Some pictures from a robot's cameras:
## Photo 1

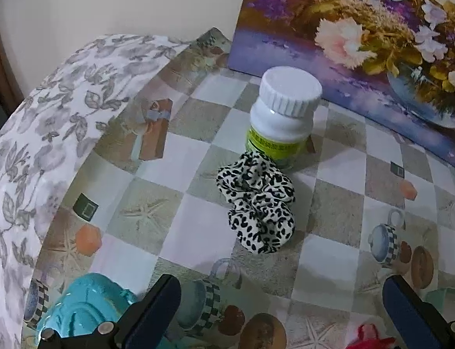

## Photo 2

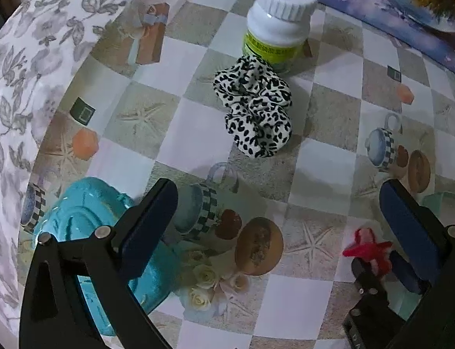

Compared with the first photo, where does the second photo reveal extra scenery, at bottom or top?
bottom
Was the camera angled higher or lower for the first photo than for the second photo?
higher
